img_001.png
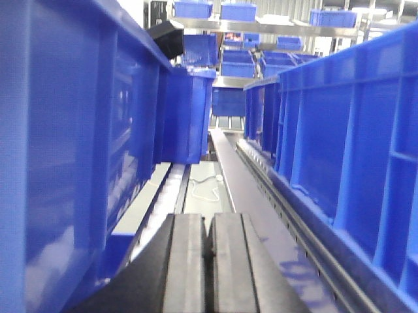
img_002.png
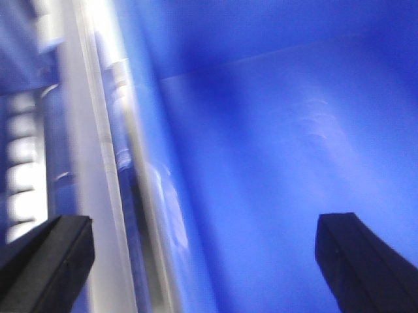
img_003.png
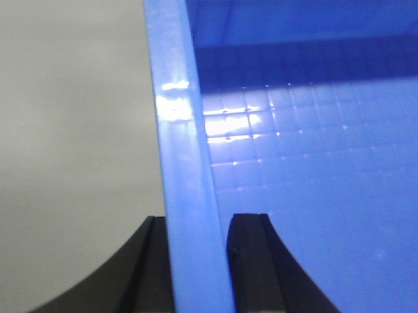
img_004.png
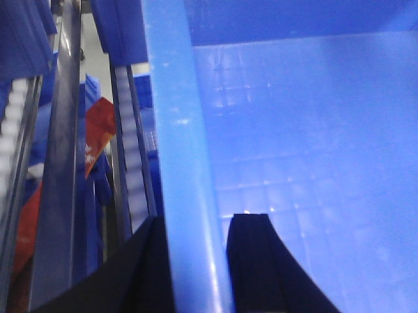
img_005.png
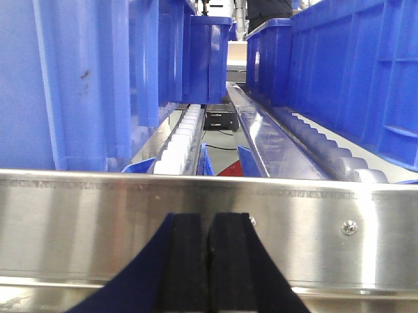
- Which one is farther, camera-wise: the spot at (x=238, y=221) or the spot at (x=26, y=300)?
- The spot at (x=26, y=300)
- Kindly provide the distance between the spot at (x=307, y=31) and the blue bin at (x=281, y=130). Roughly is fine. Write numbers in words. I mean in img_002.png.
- One hundred forty-five millimetres
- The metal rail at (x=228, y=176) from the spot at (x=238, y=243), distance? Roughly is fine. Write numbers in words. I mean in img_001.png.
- Four hundred forty-three millimetres
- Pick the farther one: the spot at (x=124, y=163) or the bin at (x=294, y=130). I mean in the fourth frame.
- The spot at (x=124, y=163)
